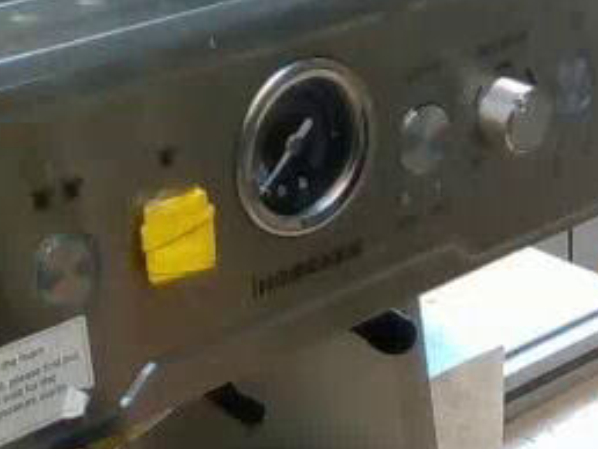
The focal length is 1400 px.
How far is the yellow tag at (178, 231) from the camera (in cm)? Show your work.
Actual size ~ 2.1 cm
Endpoints: (178, 190), (178, 278)
Size in the image = 278 - 190 = 88 px
Depth = focal length * actual size / size in the image = 1400 * 2.1 / 88 = 33.4 cm
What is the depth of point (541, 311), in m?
0.854
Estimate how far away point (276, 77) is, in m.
0.346
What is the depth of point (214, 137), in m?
0.340
